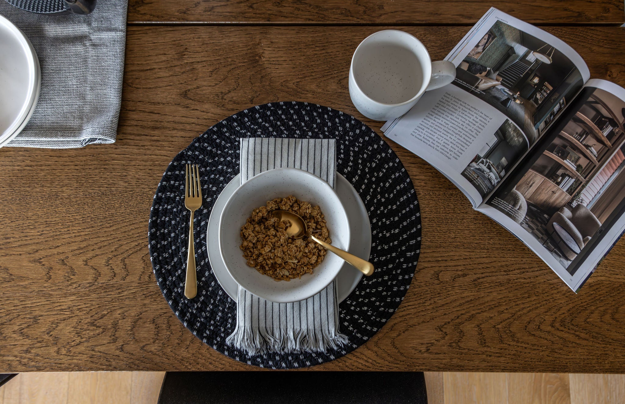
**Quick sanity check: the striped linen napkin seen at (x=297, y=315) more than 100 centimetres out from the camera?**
No.

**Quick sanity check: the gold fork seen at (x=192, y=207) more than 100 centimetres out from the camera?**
No.

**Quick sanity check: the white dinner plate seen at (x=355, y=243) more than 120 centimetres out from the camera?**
No.

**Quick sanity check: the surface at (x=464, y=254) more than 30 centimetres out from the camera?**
Yes.

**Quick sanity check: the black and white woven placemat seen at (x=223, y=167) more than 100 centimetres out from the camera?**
No.

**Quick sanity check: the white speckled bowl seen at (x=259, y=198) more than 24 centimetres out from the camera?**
Yes.

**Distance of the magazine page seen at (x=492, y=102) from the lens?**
65.1 centimetres.

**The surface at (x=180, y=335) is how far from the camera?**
60.2 centimetres.

